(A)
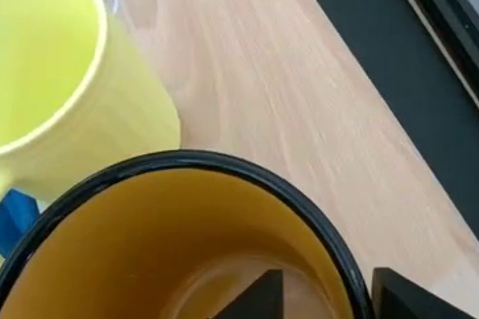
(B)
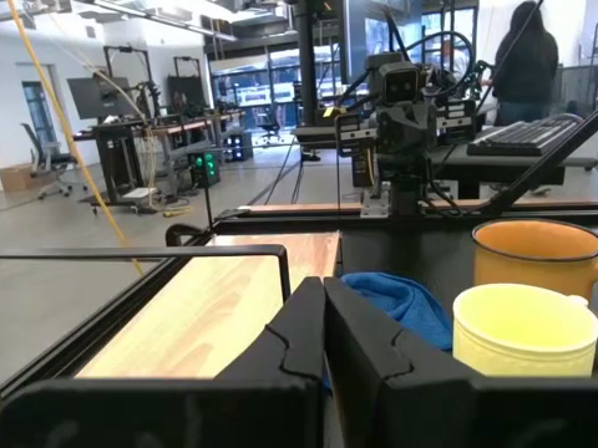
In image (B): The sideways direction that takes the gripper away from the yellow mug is left.
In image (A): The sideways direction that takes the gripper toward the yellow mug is left.
